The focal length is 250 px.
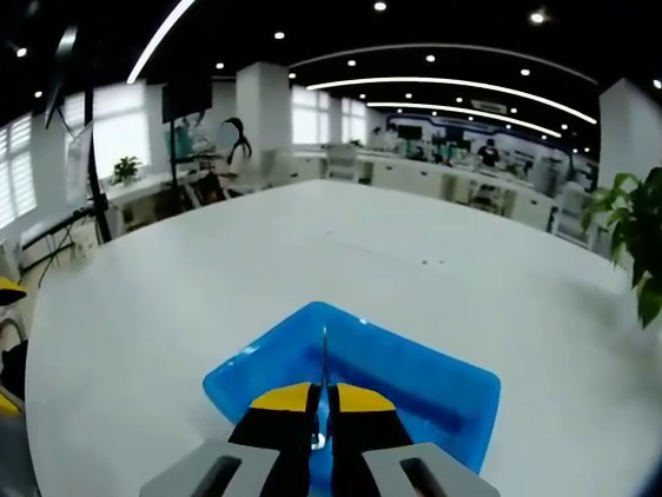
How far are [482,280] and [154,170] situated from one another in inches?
188.63

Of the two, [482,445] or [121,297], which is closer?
[482,445]

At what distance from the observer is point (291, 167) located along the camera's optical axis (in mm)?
3314

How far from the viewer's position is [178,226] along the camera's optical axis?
0.558 m

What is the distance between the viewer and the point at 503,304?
0.287m

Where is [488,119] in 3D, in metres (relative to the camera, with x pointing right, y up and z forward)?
(3.281, 2.740, 3.928)

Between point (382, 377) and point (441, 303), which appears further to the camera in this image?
point (441, 303)

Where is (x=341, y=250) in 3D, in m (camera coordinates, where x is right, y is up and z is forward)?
(0.017, -0.003, 0.434)

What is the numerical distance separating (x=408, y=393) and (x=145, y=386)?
23.4 cm

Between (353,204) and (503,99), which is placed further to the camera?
(503,99)

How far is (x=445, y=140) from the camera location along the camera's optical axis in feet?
15.009

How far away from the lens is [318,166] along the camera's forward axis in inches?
119.66

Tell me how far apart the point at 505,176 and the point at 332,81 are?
3.965 meters

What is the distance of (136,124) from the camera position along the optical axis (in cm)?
288.4

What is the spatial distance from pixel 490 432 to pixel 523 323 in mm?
226

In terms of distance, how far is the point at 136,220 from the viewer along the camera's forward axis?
2578 mm

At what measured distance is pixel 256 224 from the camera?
55.3cm
